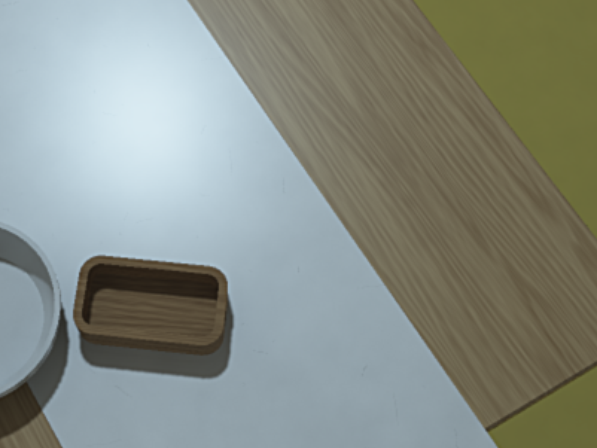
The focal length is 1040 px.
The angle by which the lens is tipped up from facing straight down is 23°.
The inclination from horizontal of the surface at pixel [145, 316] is 0°.
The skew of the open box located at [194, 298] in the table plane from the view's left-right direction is 5°.
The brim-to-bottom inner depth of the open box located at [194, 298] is 2.0 centimetres.
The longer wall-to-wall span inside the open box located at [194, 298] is 9.2 centimetres.
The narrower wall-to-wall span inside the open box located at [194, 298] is 4.5 centimetres.
